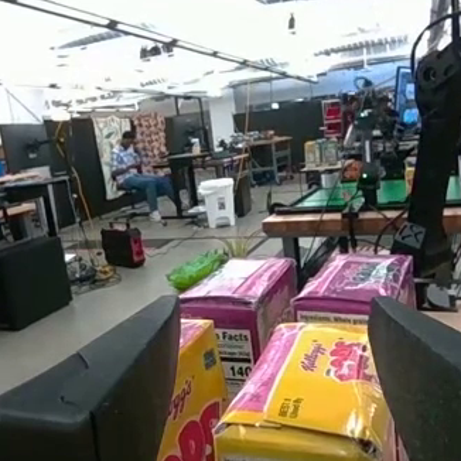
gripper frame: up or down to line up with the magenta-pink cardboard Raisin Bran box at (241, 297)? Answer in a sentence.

Shift down.

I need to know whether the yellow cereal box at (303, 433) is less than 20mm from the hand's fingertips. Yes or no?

no

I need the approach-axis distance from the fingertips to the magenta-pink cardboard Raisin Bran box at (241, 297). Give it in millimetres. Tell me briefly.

115mm from the fingertips.

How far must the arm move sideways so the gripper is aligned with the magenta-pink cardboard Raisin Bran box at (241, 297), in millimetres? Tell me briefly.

Probably 10mm left.

